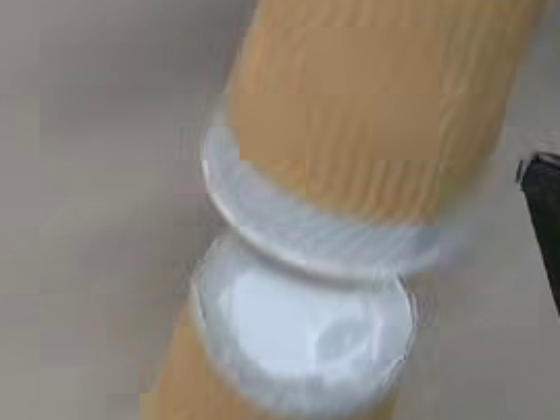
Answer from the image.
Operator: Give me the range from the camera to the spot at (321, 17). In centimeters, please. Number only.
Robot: 14.9
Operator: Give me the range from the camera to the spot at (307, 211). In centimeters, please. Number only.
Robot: 17.5
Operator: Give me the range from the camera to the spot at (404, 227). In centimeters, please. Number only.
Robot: 17.5
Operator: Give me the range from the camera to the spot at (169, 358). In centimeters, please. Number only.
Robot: 19.8
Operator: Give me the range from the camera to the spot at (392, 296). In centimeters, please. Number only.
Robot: 18.8
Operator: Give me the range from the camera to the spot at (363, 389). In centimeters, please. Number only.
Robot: 17.7
